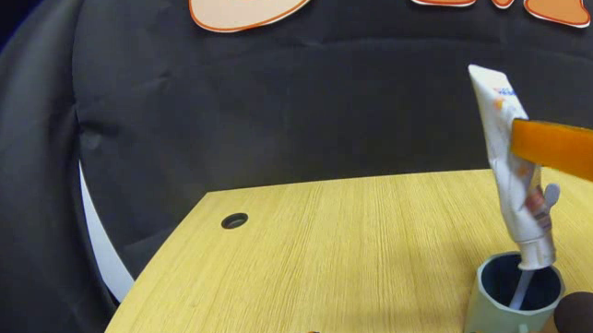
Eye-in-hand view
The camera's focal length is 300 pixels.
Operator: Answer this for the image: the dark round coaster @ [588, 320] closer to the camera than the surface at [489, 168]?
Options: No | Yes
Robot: Yes
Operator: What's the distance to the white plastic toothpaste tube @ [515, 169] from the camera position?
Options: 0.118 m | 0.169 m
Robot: 0.169 m
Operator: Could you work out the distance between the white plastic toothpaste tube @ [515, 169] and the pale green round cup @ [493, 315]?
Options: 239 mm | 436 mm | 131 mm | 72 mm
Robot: 131 mm
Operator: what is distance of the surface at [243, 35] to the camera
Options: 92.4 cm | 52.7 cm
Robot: 52.7 cm
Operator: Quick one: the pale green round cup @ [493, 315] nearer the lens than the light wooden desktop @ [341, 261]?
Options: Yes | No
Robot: Yes
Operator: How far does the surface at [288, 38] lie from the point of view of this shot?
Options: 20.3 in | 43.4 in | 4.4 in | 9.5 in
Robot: 20.3 in
